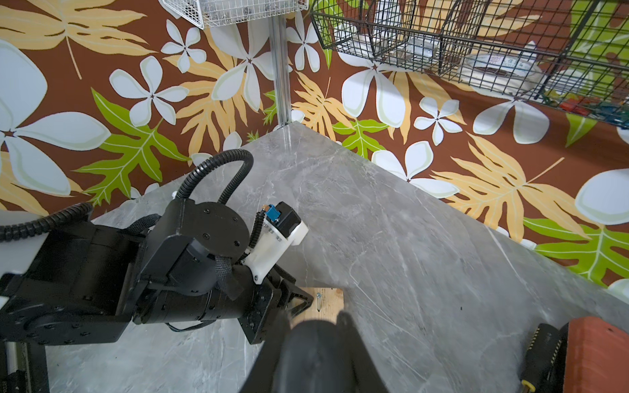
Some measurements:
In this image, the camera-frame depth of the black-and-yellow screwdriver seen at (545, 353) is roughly thirty-two centimetres.
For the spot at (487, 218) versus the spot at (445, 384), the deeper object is the spot at (487, 218).
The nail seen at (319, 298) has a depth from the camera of thirty-five centimetres.
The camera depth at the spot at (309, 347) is seven centimetres.
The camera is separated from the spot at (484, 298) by thirty-nine centimetres.
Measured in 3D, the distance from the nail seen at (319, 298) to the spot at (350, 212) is twenty-two centimetres.
